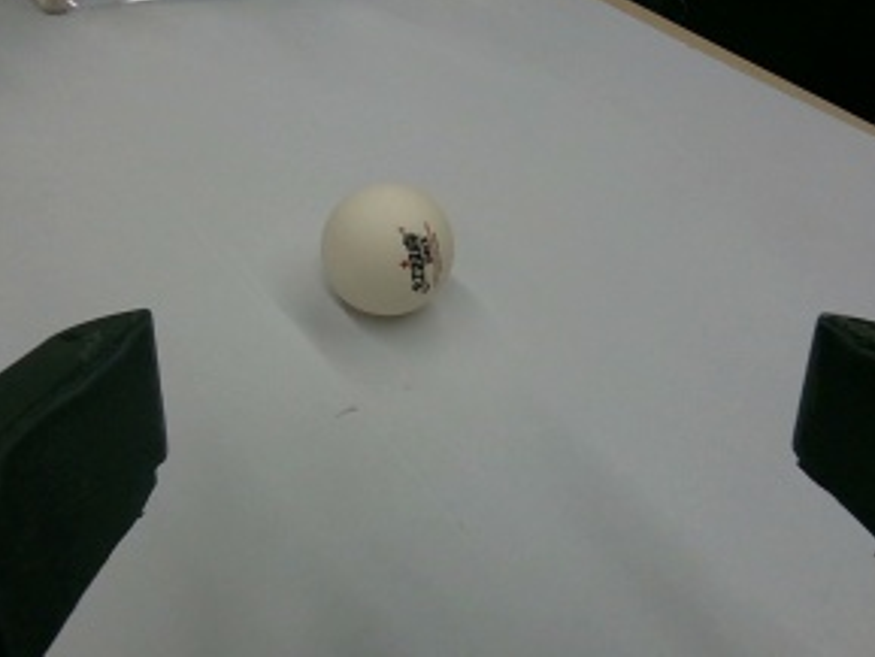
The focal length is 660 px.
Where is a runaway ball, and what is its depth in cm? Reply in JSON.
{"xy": [386, 249], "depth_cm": 17.9}
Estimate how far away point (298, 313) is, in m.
0.199
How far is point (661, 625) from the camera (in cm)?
14.9
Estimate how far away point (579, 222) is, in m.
0.263
